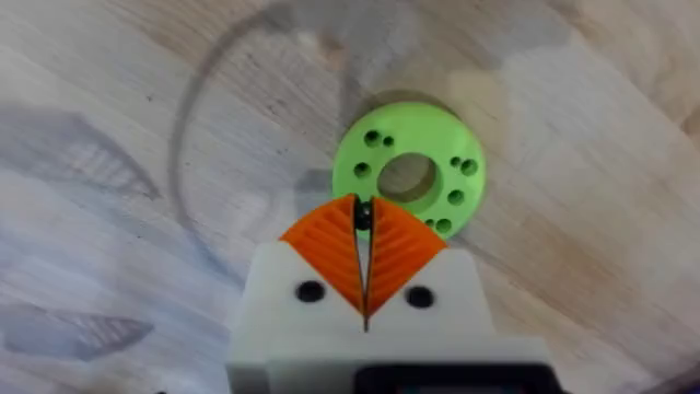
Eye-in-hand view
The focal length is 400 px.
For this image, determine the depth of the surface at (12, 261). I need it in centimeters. The camera is 25.6 centimeters from the surface at (12, 261).
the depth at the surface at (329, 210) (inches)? The camera is 7.1 inches from the surface at (329, 210).
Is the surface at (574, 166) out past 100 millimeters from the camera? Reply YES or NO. YES
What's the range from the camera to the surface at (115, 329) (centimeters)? It's 28.0 centimeters away.
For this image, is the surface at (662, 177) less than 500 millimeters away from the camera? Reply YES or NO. YES
